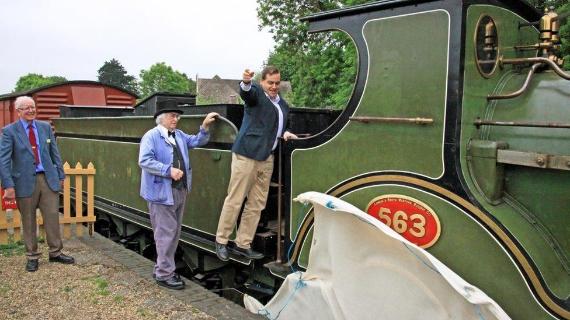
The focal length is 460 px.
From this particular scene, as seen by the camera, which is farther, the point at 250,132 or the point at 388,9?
the point at 250,132

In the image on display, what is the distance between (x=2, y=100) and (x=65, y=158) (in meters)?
6.26

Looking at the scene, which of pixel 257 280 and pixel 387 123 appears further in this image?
pixel 257 280

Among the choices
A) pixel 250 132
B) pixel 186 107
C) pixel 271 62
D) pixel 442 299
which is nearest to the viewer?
pixel 442 299

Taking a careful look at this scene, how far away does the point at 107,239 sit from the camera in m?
6.34

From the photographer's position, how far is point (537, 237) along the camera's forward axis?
8.64 ft

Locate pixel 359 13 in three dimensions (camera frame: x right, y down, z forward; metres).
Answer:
(0.52, -1.02, 3.22)

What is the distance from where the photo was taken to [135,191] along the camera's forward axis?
6.16 metres

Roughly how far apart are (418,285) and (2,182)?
13.3 feet

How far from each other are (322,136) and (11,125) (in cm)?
341

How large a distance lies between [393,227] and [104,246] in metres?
4.21

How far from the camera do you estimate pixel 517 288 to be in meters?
2.56

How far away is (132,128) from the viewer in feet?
20.0

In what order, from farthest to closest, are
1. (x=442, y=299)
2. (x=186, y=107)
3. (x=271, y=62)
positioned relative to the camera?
(x=271, y=62) → (x=186, y=107) → (x=442, y=299)

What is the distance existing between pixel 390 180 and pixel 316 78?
14.5m

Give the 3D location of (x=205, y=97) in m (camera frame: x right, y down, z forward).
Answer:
(-8.52, -6.79, 50.00)

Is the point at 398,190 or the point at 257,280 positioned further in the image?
the point at 257,280

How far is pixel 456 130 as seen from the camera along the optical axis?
274 cm

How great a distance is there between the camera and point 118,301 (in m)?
4.07

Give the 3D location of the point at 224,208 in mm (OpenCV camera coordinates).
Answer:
(-549, 440, 4215)

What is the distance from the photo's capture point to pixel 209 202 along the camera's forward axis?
15.7 feet

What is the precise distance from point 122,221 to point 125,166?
91cm

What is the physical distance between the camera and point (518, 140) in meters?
2.79
